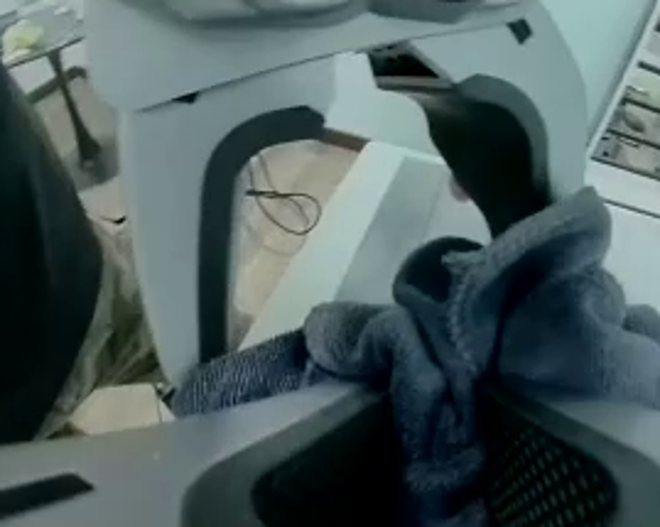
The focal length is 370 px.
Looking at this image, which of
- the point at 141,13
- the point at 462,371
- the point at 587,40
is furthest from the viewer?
the point at 587,40

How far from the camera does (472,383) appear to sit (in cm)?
10.2

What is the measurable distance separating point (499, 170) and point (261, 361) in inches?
4.09

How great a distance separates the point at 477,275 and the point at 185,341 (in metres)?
0.085

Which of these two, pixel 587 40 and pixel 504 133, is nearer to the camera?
pixel 504 133

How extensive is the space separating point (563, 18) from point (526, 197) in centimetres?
127.5

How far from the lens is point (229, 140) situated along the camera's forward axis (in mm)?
81

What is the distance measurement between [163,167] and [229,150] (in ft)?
0.048

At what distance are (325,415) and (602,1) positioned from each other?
137.6 centimetres

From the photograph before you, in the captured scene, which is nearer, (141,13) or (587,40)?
(141,13)

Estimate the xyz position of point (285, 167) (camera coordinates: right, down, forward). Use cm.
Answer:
(-22.1, -44.8, 177.2)

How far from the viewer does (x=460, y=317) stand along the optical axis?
0.341 ft

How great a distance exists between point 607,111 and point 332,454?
1476 mm

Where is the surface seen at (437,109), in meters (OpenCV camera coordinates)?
(0.036, -0.054, 0.116)

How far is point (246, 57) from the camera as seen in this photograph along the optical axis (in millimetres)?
69

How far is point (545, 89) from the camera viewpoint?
8.5 cm

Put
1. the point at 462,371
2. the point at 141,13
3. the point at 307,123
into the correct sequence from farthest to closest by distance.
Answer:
the point at 462,371 → the point at 307,123 → the point at 141,13

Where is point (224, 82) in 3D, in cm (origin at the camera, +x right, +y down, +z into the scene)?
(-2.3, -3.5, 7.1)

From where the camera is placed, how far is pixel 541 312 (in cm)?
10.0

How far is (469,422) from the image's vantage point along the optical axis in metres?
0.100

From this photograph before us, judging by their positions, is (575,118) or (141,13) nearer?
(141,13)

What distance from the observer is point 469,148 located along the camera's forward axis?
0.393 feet

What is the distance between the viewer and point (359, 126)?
1.611m
